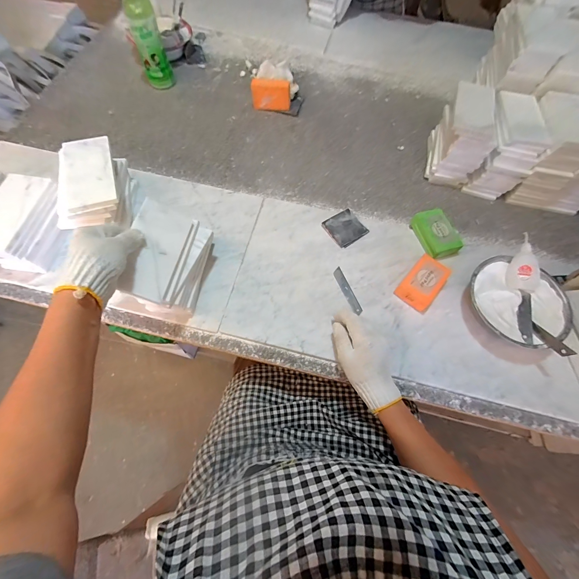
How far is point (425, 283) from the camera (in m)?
0.51
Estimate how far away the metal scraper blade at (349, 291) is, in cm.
53.1
